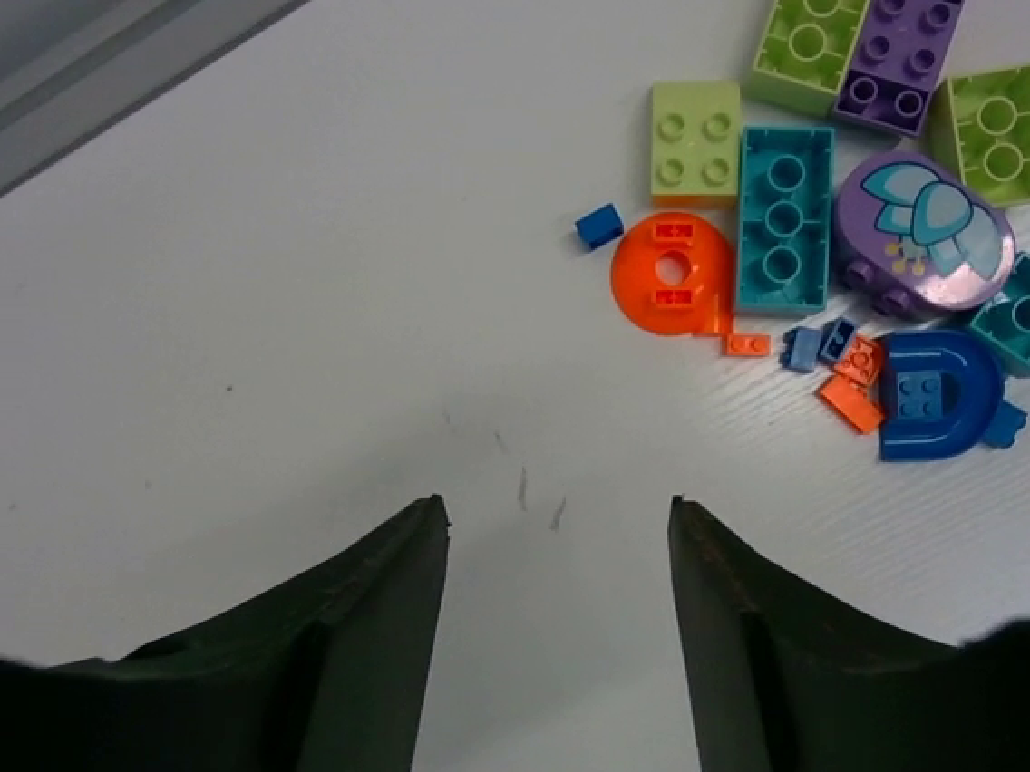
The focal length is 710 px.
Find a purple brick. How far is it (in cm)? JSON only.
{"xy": [909, 29], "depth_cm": 24.7}
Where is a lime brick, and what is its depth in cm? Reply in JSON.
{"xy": [989, 133], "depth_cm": 24.4}
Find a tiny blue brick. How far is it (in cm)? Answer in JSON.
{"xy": [602, 227], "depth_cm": 26.3}
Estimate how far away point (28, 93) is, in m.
0.29
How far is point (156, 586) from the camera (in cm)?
29.6
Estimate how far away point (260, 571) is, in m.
0.29
